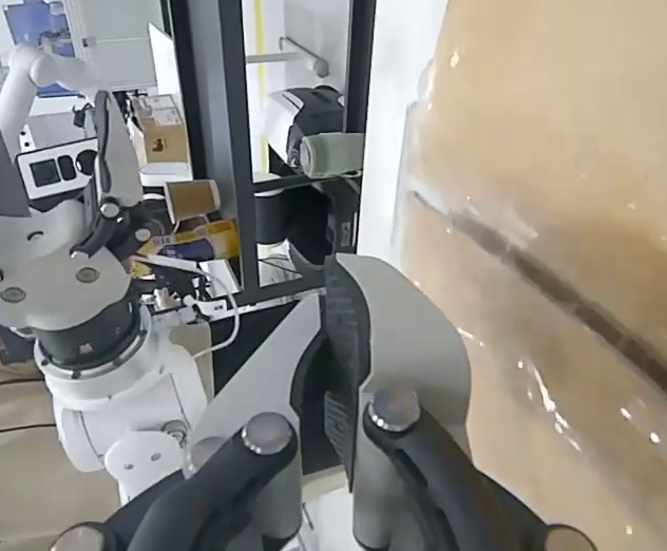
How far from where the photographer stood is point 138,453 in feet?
1.116

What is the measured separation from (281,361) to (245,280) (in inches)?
25.82

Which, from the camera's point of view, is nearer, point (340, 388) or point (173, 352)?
point (340, 388)

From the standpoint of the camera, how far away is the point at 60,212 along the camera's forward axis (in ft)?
0.866

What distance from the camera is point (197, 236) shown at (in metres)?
0.768

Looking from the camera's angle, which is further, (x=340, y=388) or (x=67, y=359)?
(x=67, y=359)

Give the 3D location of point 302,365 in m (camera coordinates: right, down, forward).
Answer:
(-0.007, 0.019, 0.102)

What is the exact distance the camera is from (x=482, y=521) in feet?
0.220

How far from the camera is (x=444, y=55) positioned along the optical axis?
0.436 feet

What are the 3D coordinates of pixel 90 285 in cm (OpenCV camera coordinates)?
(-12.8, 0.8, 27.0)

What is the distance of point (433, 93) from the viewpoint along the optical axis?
0.459 ft

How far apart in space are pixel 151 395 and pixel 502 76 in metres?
0.304

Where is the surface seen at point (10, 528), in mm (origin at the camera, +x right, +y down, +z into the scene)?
(-470, 370, 741)

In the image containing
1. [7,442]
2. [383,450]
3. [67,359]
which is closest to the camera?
[383,450]

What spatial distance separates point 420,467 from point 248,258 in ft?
2.212

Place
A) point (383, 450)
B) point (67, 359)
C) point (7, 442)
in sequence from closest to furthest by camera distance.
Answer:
point (383, 450)
point (67, 359)
point (7, 442)

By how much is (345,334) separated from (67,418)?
1.008ft

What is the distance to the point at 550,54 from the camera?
102mm

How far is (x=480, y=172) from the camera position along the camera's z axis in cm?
13.1

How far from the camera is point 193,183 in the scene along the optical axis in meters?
0.858

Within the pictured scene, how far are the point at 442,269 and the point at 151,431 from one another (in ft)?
0.879

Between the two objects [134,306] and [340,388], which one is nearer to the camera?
[340,388]

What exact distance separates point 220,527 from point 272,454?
13mm
